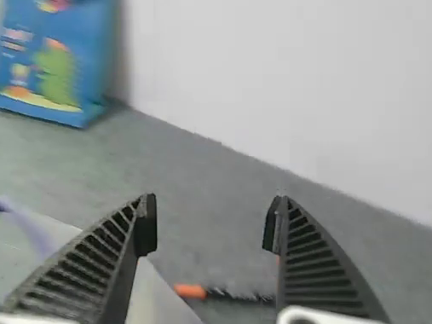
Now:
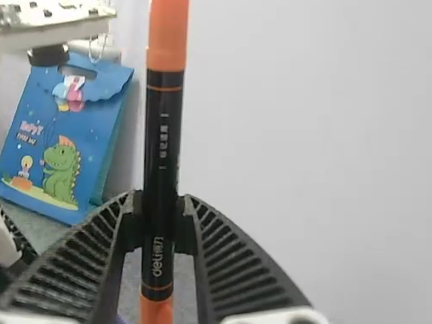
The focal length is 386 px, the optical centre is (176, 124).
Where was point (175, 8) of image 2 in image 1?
out of view
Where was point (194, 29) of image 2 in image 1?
out of view
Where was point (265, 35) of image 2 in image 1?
out of view
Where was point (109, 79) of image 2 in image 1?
out of view
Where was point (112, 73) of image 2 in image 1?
out of view
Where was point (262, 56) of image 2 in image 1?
out of view
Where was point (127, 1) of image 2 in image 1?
out of view
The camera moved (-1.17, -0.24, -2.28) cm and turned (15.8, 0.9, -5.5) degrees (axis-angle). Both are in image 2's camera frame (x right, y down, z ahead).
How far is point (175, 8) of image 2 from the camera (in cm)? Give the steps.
In image 1: out of view, so can't triangulate
Depth by eye ≈ 11.1 cm
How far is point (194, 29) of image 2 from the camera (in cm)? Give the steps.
In image 1: out of view, so can't triangulate
Depth by eye ≈ 59.0 cm
